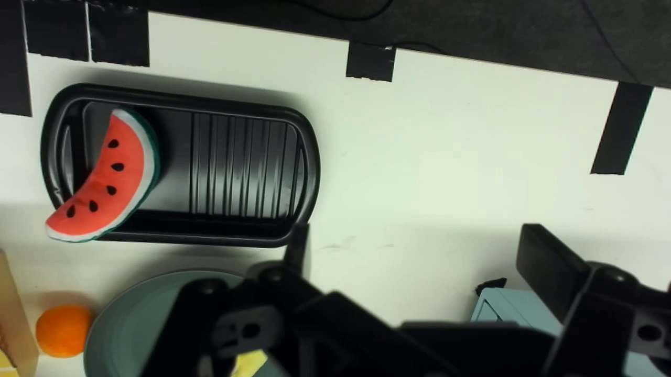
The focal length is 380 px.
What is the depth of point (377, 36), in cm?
104.1
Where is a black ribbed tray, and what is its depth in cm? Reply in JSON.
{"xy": [241, 162], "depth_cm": 40.5}
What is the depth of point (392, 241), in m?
0.47
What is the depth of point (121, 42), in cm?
35.1
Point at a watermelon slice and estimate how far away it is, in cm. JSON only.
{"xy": [116, 181], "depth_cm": 34.5}
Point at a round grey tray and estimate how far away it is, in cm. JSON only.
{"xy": [151, 309], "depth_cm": 44.6}
